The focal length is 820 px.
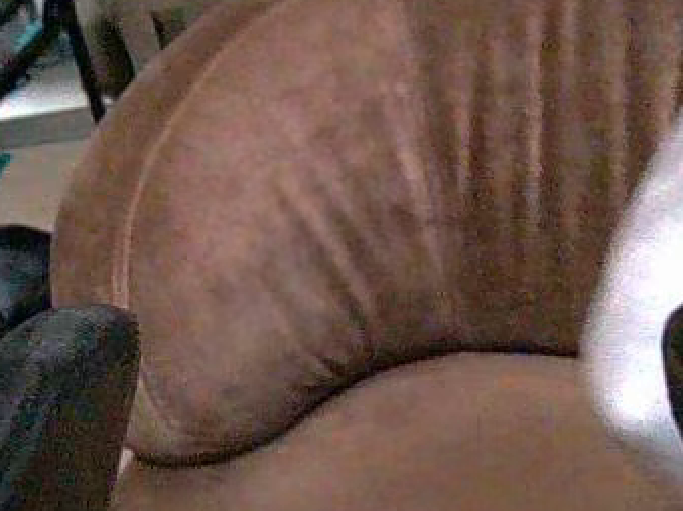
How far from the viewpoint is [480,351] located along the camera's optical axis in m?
0.735

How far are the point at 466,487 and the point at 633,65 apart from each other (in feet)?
1.110

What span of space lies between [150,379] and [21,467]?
22.08 inches

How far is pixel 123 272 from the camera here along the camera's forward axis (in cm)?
59.2

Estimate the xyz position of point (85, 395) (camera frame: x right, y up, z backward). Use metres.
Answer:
(-0.025, -0.014, -0.081)

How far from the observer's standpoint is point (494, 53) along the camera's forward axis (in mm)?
648

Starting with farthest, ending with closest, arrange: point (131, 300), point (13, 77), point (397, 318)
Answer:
point (13, 77)
point (397, 318)
point (131, 300)

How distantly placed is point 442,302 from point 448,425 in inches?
4.31

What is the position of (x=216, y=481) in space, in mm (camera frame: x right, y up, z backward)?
(-99, -179, -650)

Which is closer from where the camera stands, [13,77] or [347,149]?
[347,149]

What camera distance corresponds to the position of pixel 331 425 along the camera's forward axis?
68.3 cm

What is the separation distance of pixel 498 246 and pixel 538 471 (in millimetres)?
185

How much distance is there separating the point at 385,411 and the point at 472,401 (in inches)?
2.83

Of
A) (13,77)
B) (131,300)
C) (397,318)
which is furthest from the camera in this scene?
(13,77)

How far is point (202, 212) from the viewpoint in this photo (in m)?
0.607

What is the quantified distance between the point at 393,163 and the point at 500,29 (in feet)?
0.440

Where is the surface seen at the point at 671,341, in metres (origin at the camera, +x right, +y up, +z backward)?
(0.040, -0.011, -0.101)

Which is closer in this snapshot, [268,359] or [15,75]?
[268,359]

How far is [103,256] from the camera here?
594 mm

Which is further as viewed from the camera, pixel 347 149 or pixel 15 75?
pixel 15 75

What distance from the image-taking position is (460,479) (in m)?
0.599

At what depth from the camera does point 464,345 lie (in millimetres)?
733

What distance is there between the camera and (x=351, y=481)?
0.617 metres
